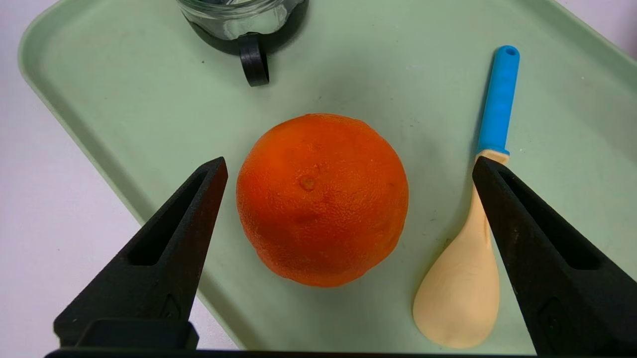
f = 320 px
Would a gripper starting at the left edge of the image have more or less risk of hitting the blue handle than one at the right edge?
less

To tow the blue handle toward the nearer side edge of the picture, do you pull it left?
no

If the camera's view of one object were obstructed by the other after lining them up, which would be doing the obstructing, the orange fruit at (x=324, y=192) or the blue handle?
the orange fruit

